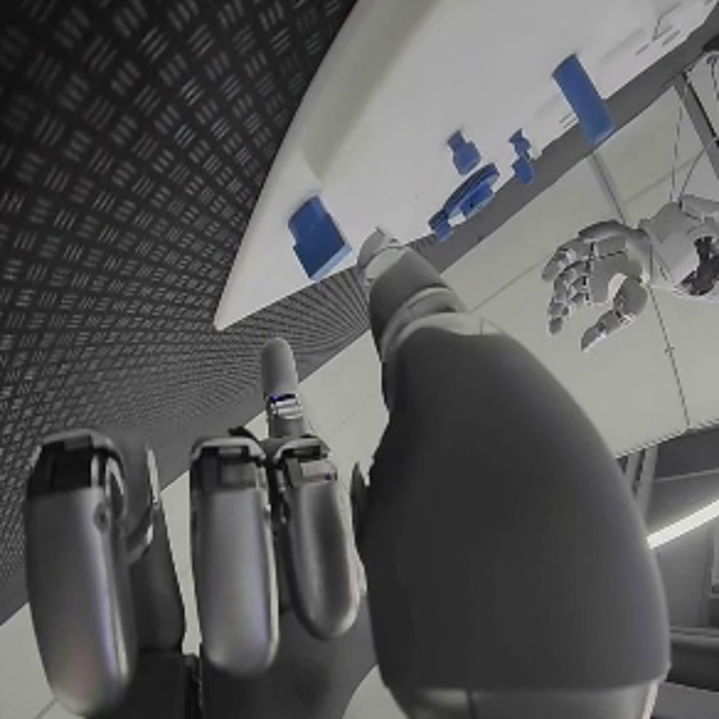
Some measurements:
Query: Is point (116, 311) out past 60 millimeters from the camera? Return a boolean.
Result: true
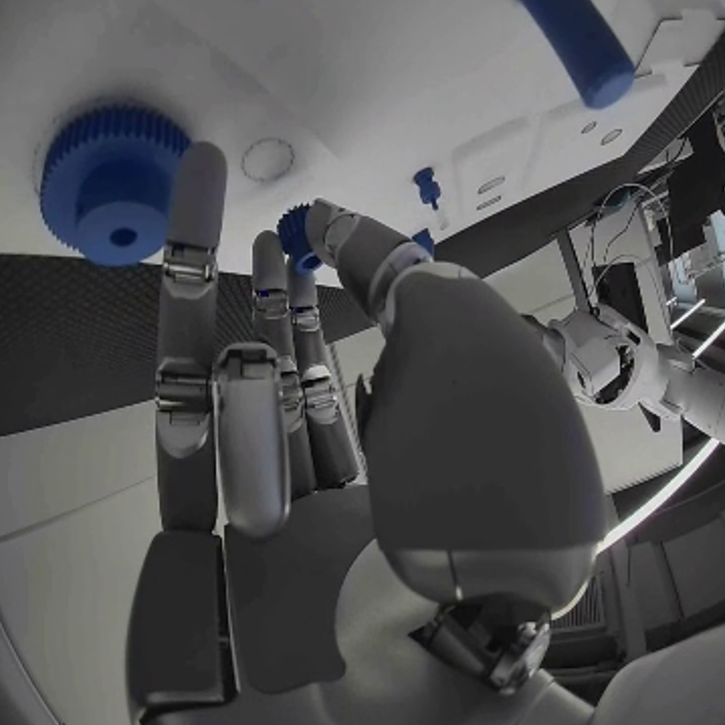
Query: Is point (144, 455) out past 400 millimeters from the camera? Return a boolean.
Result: true
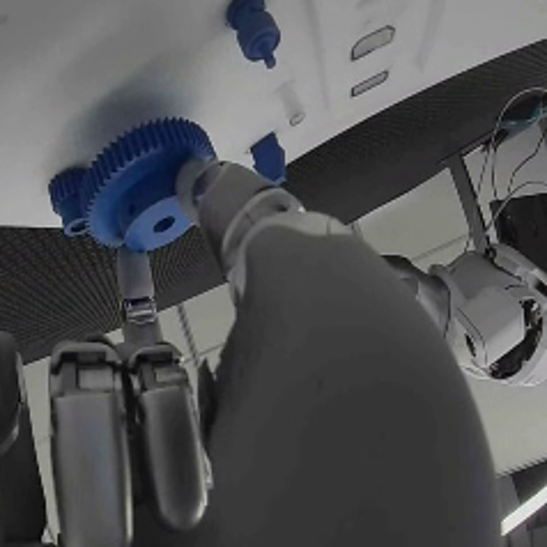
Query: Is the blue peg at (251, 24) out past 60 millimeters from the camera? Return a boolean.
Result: true
